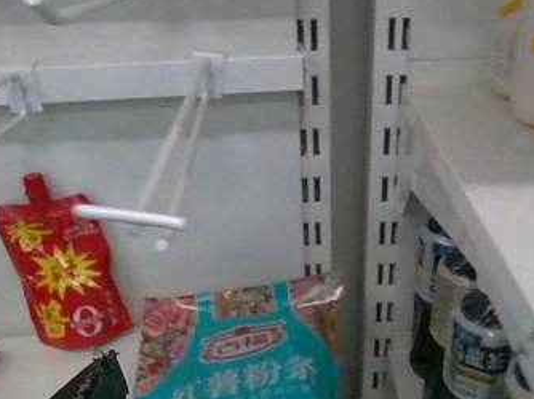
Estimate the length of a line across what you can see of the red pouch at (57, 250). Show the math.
Physical size ≈ 17.4 cm
Endpoints: (29, 176), (94, 346)
Size in the image = √((94 - 29)² + (346 - 176)²) = 182 px
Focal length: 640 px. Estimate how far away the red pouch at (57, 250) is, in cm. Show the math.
Distance from the camera = focal length × physical size / size in the image = 640 × 17.4 / 182 = 61.2 cm
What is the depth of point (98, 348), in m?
0.627
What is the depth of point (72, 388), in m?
0.088
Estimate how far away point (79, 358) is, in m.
0.616
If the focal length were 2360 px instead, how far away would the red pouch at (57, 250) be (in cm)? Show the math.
Distance from the camera = focal length × physical size / size in the image = 2360 × 17.4 / 182 = 225.6 cm
